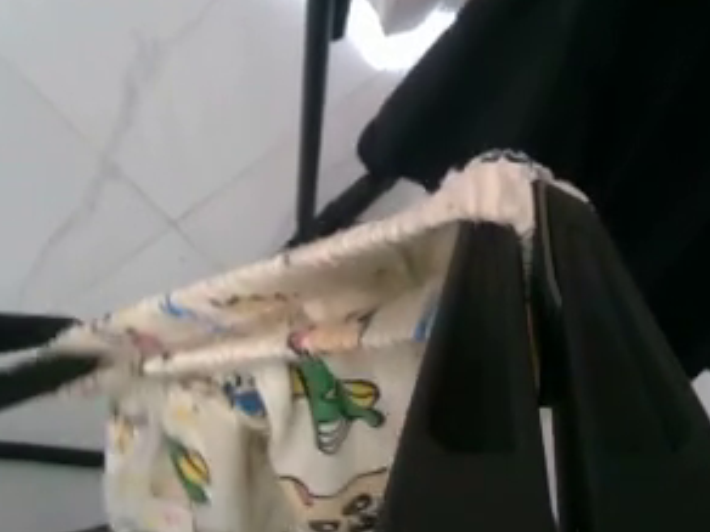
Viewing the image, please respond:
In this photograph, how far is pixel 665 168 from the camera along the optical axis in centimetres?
43.7

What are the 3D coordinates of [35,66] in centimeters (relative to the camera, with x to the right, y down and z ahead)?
(-46.7, -29.7, 121.5)

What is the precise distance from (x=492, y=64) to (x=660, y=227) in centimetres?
16.4

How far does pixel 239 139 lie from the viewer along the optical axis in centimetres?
120.1

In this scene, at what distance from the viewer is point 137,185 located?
116.1cm

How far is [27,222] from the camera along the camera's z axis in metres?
1.11

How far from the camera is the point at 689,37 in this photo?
36.2 cm

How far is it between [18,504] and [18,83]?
1.941 ft

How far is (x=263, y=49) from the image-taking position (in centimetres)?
125.9

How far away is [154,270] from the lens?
3.654 feet

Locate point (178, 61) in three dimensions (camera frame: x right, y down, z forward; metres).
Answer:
(-0.267, -0.317, 1.244)

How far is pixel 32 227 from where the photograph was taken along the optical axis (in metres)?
1.11

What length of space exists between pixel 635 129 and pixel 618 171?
3.4 cm

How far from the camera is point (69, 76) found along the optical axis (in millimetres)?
1217

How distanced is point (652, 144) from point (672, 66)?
2.19 inches

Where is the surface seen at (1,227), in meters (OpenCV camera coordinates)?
(-0.463, -0.054, 1.106)
